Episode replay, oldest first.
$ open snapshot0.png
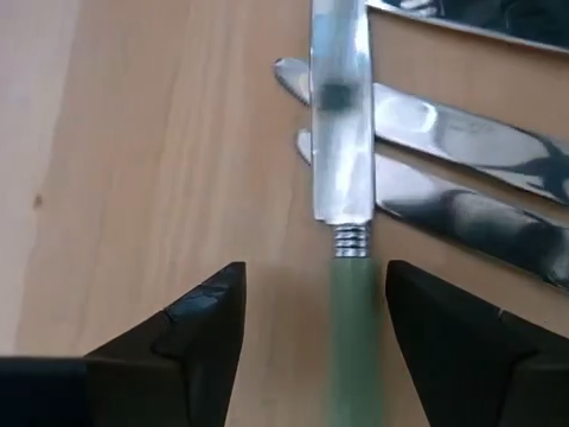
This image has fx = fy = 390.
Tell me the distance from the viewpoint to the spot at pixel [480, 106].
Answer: About 4.4 inches.
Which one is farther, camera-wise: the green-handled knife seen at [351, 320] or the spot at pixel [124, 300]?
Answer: It would be the spot at pixel [124, 300].
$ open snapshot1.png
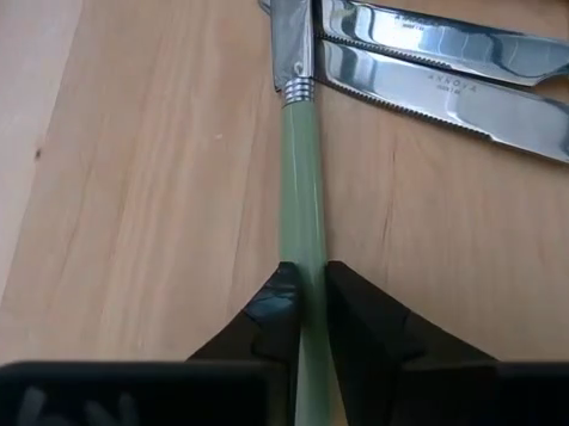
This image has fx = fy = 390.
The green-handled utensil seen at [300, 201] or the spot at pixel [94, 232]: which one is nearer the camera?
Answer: The green-handled utensil seen at [300, 201] is closest.
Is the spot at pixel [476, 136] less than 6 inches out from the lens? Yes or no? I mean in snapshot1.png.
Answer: Yes.
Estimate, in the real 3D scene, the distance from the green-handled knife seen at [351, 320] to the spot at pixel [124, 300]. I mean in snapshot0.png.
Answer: They're about 3.0 inches apart.
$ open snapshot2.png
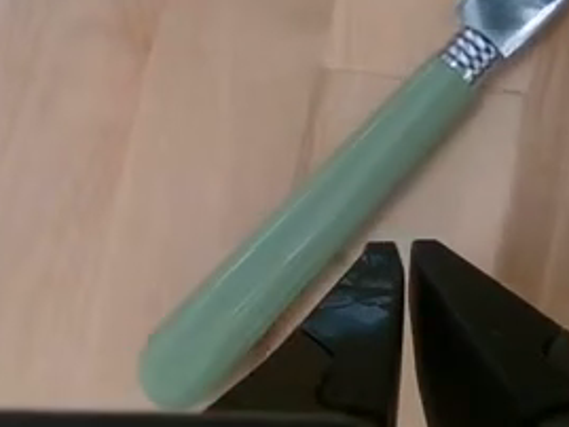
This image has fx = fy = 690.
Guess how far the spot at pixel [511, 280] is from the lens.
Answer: The depth is 5.3 inches.
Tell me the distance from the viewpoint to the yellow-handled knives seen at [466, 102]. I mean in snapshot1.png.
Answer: 3.6 inches, roughly.
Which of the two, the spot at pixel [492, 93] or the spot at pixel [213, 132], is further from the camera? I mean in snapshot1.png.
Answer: The more distant is the spot at pixel [213, 132].
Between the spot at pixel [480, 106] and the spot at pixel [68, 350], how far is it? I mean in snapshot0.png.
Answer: It comes to 6.1 inches.
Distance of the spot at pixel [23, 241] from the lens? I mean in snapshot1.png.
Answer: It's 5.0 inches away.
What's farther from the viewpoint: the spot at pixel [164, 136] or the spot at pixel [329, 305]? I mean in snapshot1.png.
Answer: That's the spot at pixel [164, 136].
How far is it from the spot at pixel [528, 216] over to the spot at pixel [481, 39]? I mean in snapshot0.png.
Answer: Close to 2.1 inches.
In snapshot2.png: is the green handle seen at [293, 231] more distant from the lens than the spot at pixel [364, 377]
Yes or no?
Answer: Yes.
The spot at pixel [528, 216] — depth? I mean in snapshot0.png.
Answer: 4.0 inches or so.
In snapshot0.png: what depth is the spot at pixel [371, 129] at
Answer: Roughly 4.5 inches from the viewpoint.
